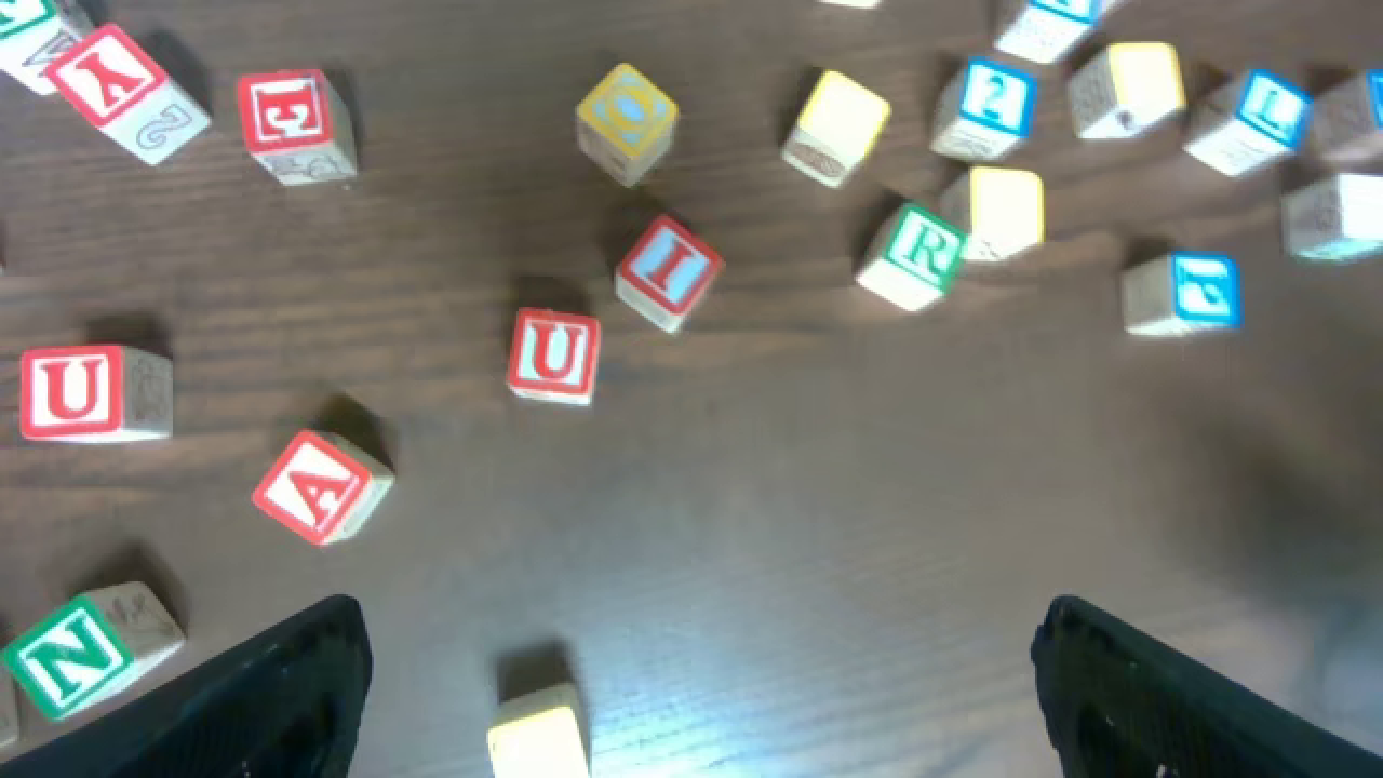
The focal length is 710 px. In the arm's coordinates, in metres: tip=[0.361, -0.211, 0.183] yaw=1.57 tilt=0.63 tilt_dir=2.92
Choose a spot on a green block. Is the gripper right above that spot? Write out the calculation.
Green block: at (70, 658)
Spot straight below the gripper: (618, 545)
Error right in the image ~ -0.176 m
Error up in the image ~ -0.034 m
Image right, in the arm's axes = (cos(yaw), sin(yaw)) = (cos(1.57), sin(1.57)) = (0.001, 1.000)
Image up, in the arm's axes = (-sin(yaw), cos(yaw)) = (-1.000, 0.001)
Move = error right * image right + error up * image up = -0.176 * (0.001, 1.000) + (-0.034) * (-1.000, 0.001) = (0.034, -0.176) m
New position = tip + move = (0.361, -0.211) + (0.034, -0.176) = (0.395, -0.387) m
Distance to move = sqrt(0.034**2 + (-0.176)**2) = 0.179 m
Lined up (within 0.02 m)? 0.179 >= 0.02, so no
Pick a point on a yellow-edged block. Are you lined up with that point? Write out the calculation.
Yellow-edged block: at (534, 733)
Spot straight below the gripper: (618, 545)
Error right in the image ~ -0.029 m
Error up in the image ~ -0.062 m
Image right, in the arm's axes = (cos(yaw), sin(yaw)) = (cos(1.57), sin(1.57)) = (0.001, 1.000)
Image up, in the arm's axes = (-sin(yaw), cos(yaw)) = (-1.000, 0.001)
Move = error right * image right + error up * image up = -0.029 * (0.001, 1.000) + (-0.062) * (-1.000, 0.001) = (0.062, -0.029) m
New position = tip + move = (0.361, -0.211) + (0.062, -0.029) = (0.423, -0.240) m
Distance to move = sqrt(0.062**2 + (-0.029)**2) = 0.068 m
Lined up (within 0.02 m)? 0.068 >= 0.02, so no
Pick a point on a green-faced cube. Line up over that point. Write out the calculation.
Green-faced cube: at (910, 269)
Spot straight below the gripper: (618, 545)
Error right in the image ~ 0.111 m
Error up in the image ~ 0.110 m
Image right, in the arm's axes = (cos(yaw), sin(yaw)) = (cos(1.57), sin(1.57)) = (0.001, 1.000)
Image up, in the arm's axes = (-sin(yaw), cos(yaw)) = (-1.000, 0.001)
Move = error right * image right + error up * image up = 0.111 * (0.001, 1.000) + 0.110 * (-1.000, 0.001) = (-0.110, 0.111) m
New position = tip + move = (0.361, -0.211) + (-0.110, 0.111) = (0.251, -0.100) m
Distance to move = sqrt((-0.110)**2 + 0.111**2) = 0.156 m
Already lined up (within 0.02 m)? 0.156 >= 0.02, so no
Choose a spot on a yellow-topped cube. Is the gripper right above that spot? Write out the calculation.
Yellow-topped cube: at (843, 119)
Spot straight below the gripper: (618, 545)
Error right in the image ~ 0.084 m
Error up in the image ~ 0.171 m
Image right, in the arm's axes = (cos(yaw), sin(yaw)) = (cos(1.57), sin(1.57)) = (0.001, 1.000)
Image up, in the arm's axes = (-sin(yaw), cos(yaw)) = (-1.000, 0.001)
Move = error right * image right + error up * image up = 0.084 * (0.001, 1.000) + 0.171 * (-1.000, 0.001) = (-0.171, 0.084) m
New position = tip + move = (0.361, -0.211) + (-0.171, 0.084) = (0.190, -0.127) m
Distance to move = sqrt((-0.171)**2 + 0.084**2) = 0.191 m
Lined up (within 0.02 m)? 0.191 >= 0.02, so no
